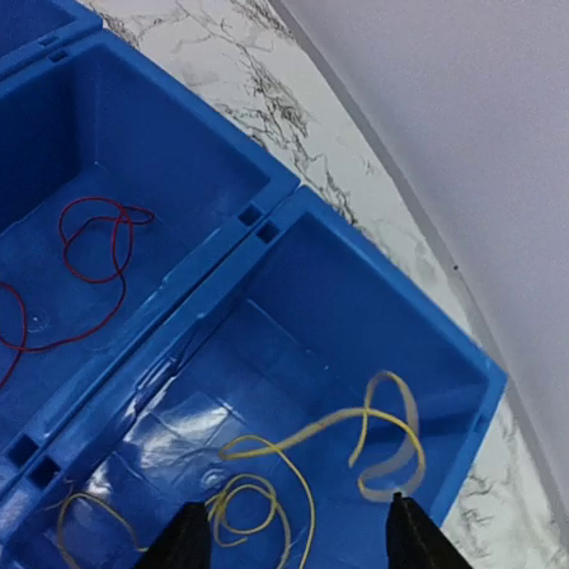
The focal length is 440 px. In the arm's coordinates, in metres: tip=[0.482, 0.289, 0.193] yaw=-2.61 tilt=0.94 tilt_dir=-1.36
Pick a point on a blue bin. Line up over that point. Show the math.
Blue bin: at (276, 343)
Spot straight below the gripper: (184, 497)
Offset right in the picture ~ 0.055 m
Offset up in the picture ~ 0.102 m
Picture right, in the arm's axes = (cos(yaw), sin(yaw)) = (cos(-2.61), sin(-2.61)) = (-0.862, -0.507)
Picture up, in the arm's axes = (-sin(yaw), cos(yaw)) = (0.507, -0.862)
Move = offset right * picture right + offset up * picture up = 0.055 * (-0.862, -0.507) + 0.102 * (0.507, -0.862) = (0.004, -0.116) m
Goal = tip + move = (0.482, 0.289) + (0.004, -0.116) = (0.486, 0.173) m
Distance to move = sqrt(0.004**2 + (-0.116)**2) = 0.116 m
Lined up before the move (within 0.02 m)? 0.116 >= 0.02, so no
